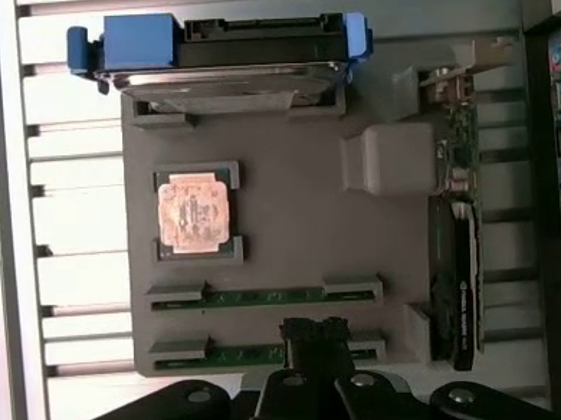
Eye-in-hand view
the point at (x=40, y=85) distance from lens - 366 millimeters
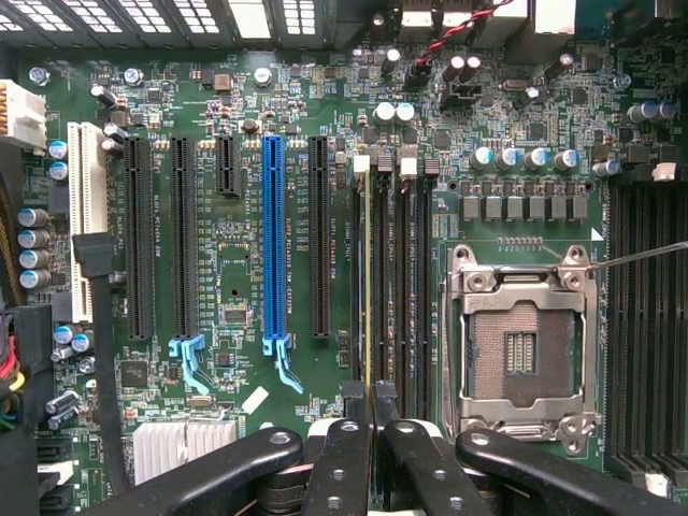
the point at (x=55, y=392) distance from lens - 196 millimeters
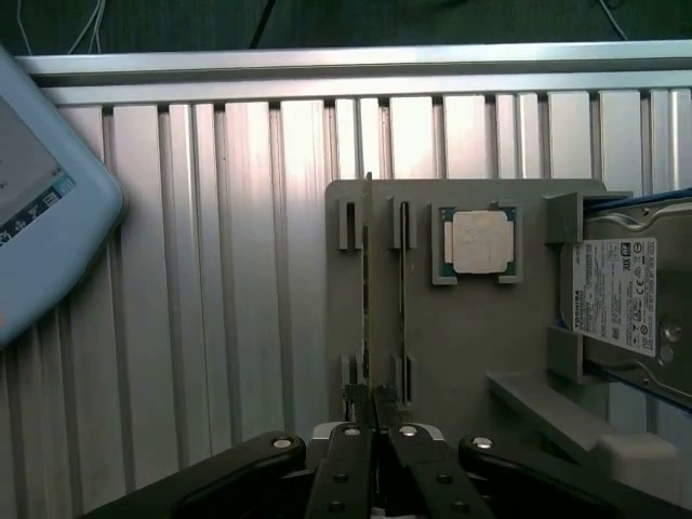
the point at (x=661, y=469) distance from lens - 175 millimeters
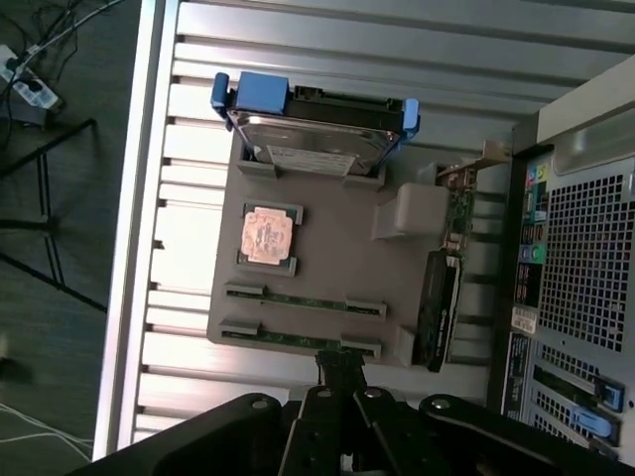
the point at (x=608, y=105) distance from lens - 241 millimeters
